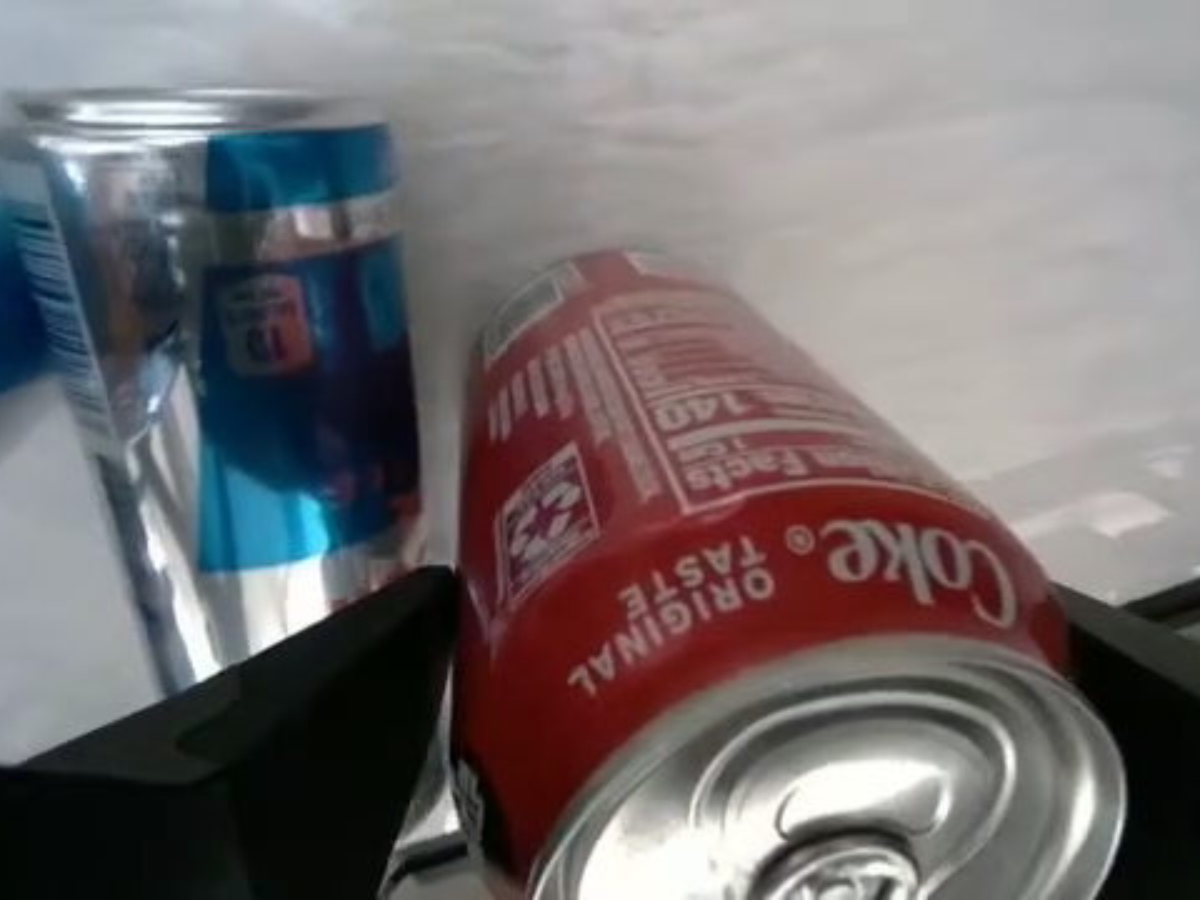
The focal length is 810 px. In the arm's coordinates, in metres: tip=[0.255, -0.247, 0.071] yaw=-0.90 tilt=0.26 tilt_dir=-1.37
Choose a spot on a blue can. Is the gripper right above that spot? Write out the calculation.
Blue can: at (203, 198)
Where the gripper would land: (709, 598)
Error right in the picture ≈ -0.059 m
Error up in the picture ≈ 0.051 m
Picture right, in the arm's axes = (cos(yaw), sin(yaw)) = (cos(-0.90), sin(-0.90)) = (0.622, -0.783)
Picture up, in the arm's axes = (-sin(yaw), cos(yaw)) = (0.783, 0.622)
Move = error right * picture right + error up * picture up = -0.059 * (0.622, -0.783) + 0.051 * (0.783, 0.622) = (0.003, 0.078) m
Goal = tip + move = (0.255, -0.247) + (0.003, 0.078) = (0.258, -0.169) m
Distance to move = sqrt(0.003^2 + 0.078^2) = 0.078 m
Lined up (within 0.02 m)? 0.078 >= 0.02, so no
